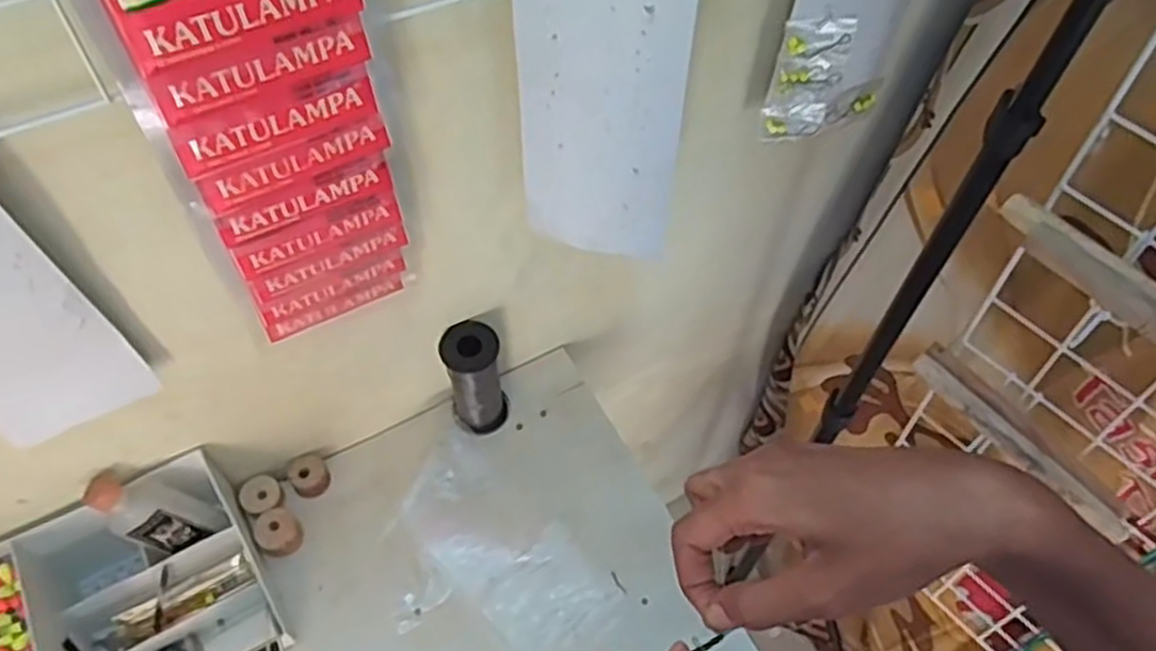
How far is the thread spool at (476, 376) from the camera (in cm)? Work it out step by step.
Opposite edges: (462, 321), (490, 432)
True size ≈ 10.2 cm
Size in pixels = √((490 − 462)² + (432 − 321)²) = 114 px
Focal length ≈ 850 px
Depth = focal length × true size / size in pixels = 850 × 10.2 / 114 = 76.1 cm
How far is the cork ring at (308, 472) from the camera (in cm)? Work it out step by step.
Opposite edges: (309, 453), (309, 498)
True size ≈ 4.0 cm
Size in pixels = 498 − 453 = 45 px
Depth = focal length × true size / size in pixels = 850 × 4.0 / 45 = 75.6 cm
